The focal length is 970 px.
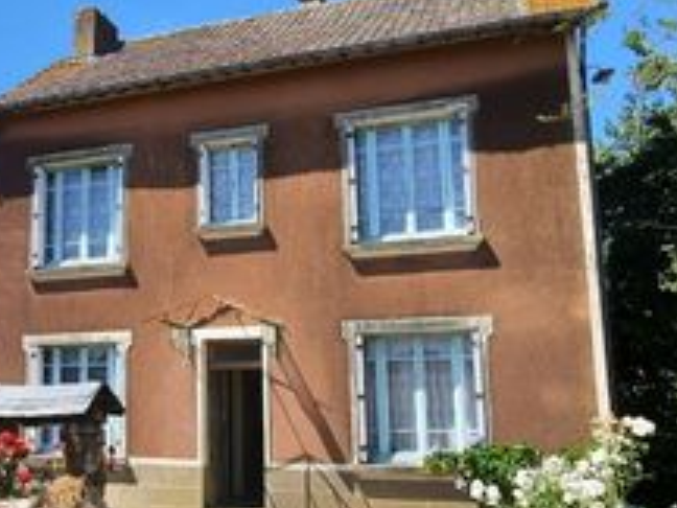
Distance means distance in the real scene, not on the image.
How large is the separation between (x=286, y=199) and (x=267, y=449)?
12.0 ft

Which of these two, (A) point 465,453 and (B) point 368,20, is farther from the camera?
(B) point 368,20

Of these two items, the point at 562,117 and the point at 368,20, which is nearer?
the point at 562,117

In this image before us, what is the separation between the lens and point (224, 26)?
18.0 meters

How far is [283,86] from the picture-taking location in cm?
1474

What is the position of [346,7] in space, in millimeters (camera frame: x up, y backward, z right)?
(4292, -17289, 53)

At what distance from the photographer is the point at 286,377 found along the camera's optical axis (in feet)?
45.9

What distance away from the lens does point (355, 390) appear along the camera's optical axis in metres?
13.6

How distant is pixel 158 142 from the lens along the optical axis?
15088 millimetres

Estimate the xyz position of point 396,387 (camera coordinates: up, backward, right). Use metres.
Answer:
(-1.84, -13.71, 0.73)

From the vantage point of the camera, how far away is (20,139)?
51.8 feet

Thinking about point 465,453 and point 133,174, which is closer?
point 465,453

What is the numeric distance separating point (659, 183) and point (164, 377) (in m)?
8.95

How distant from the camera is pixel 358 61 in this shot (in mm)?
14431

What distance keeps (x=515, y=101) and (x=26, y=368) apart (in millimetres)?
8404

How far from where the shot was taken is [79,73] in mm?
16802

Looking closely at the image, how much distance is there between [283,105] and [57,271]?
446 centimetres

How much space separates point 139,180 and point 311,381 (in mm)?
4202

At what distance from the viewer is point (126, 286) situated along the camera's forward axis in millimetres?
14786

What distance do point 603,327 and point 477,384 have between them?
5.50 ft

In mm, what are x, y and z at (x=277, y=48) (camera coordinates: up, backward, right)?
(3246, -15441, -1020)
